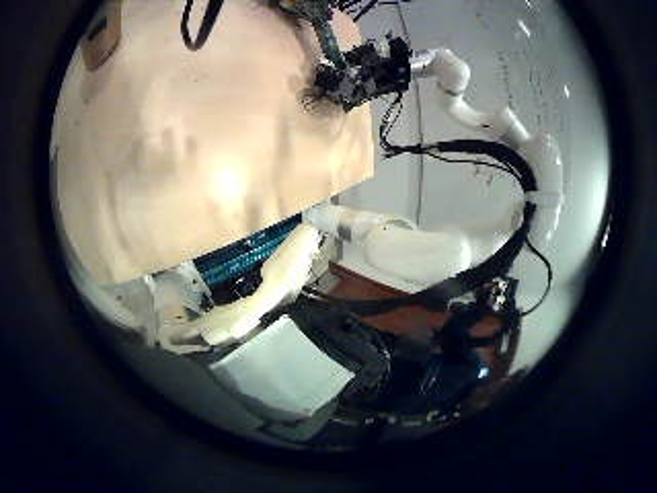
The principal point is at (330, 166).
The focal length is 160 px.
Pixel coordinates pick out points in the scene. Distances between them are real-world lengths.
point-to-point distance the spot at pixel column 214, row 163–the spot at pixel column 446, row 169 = 118.6 cm
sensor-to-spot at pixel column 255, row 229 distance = 30.8 cm
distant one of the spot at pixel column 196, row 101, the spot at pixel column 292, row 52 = the spot at pixel column 292, row 52
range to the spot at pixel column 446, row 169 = 89.4 cm
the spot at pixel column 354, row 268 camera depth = 147.7 cm
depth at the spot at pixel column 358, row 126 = 62.0 cm
